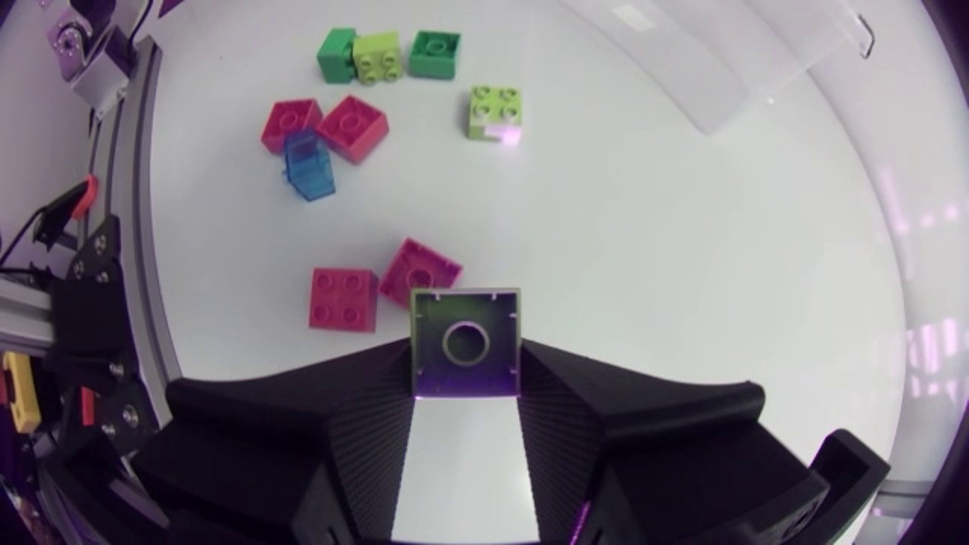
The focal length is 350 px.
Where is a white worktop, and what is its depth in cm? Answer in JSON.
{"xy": [682, 273], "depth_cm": 19.4}
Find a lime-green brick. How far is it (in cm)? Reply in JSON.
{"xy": [467, 347], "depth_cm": 9.5}
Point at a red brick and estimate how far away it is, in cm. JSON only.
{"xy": [345, 297], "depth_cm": 16.3}
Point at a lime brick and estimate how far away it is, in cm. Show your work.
Pixel: (495, 109)
Edges: (467, 111), (522, 116)
Size in pixels = √((522 - 467)² + (116 - 111)²) = 55 px
Real size ≈ 3.2 cm
Depth = focal length · real size / size in pixels = 350 · 3.2 / 55 = 20.4 cm
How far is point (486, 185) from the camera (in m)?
0.20
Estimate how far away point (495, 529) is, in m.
0.15
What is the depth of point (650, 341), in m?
0.18
